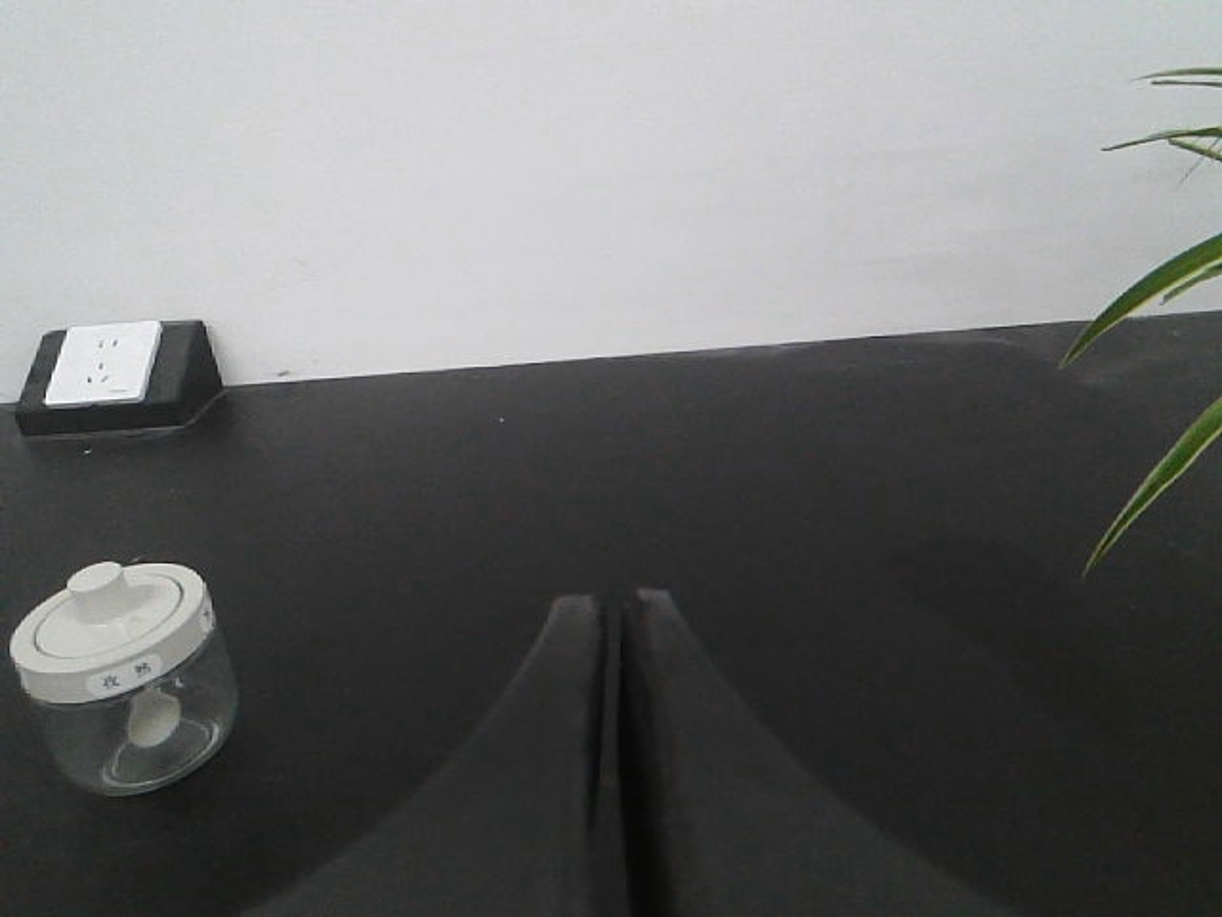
If the jar were shoved to the right across the picture, would it head toward the middle or the edge?
The middle
Treated as a south-up map, would the jar lie to the north of the wall socket?
Yes
To spot the jar near the end of an edge-to-edge sweep of the photo, should the sweep begin at the right or left edge?
Right
Would it be incorrect to say the jar sits farther from the lens than the wall socket?
Yes
